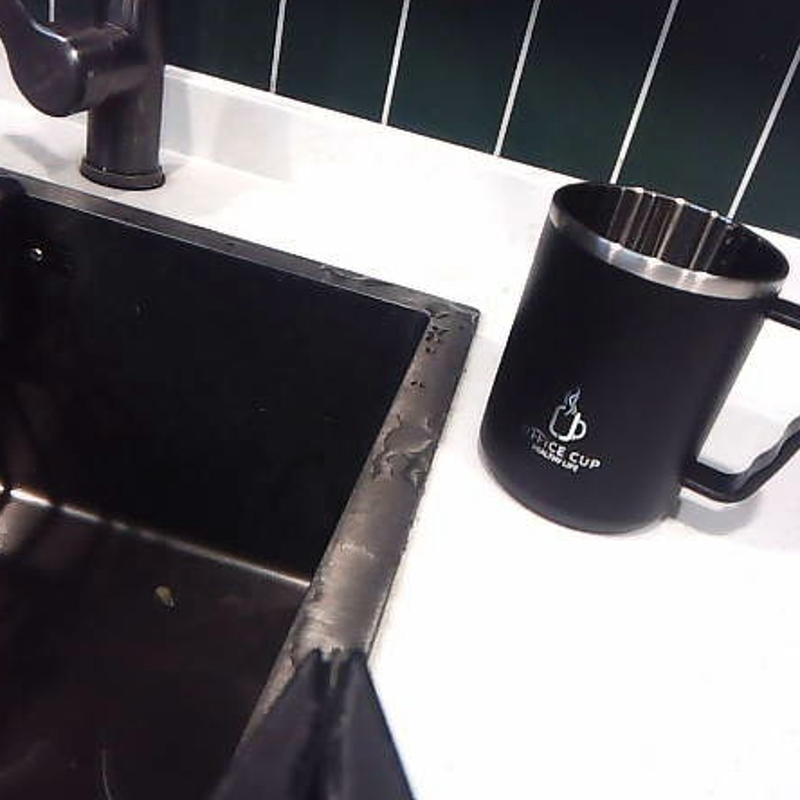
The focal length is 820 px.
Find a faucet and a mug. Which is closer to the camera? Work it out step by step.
Faucet: pixel (105, 69), depth ≈ 42.9 cm
Mug: pixel (653, 290), depth ≈ 25.7 cm
Depths: 25.7 < 42.9
Closer: mug
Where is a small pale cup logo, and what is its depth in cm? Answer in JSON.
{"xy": [568, 417], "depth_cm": 28.7}
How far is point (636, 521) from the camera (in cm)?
30.6
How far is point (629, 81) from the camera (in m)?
0.498
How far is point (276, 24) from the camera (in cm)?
52.2
